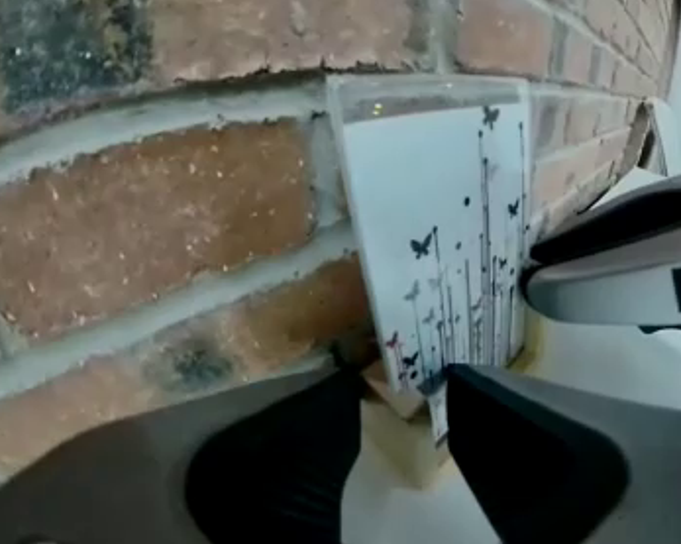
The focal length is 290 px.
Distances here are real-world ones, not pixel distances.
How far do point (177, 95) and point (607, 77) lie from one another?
417mm

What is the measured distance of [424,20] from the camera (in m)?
0.086

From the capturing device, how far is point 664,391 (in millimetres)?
110

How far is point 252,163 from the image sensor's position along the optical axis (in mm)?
87

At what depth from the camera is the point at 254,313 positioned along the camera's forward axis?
0.115 metres

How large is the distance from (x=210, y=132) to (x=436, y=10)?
3.83 inches

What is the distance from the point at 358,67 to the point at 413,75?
0.088ft

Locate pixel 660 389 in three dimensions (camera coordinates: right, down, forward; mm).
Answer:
(183, 81, 111)

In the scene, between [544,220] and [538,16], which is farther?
[544,220]

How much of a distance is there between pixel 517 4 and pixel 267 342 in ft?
0.691

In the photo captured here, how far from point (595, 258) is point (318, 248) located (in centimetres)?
11.2

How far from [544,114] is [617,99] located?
0.290 meters

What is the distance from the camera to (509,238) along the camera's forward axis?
4.39 inches

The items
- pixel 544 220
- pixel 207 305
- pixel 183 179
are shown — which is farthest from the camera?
pixel 544 220

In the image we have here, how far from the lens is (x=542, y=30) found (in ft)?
0.392

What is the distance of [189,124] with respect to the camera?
2.84 inches

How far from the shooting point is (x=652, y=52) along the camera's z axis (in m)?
0.326

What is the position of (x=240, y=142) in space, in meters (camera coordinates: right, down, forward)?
(-0.030, -0.037, 0.082)

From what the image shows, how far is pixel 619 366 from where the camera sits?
132 millimetres

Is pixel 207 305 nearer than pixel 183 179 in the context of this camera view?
No

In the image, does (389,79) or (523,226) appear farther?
(523,226)

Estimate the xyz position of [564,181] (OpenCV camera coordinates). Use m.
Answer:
(0.233, -0.091, 0.244)

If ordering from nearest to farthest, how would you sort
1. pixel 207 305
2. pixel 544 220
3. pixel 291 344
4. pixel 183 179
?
pixel 183 179
pixel 207 305
pixel 291 344
pixel 544 220
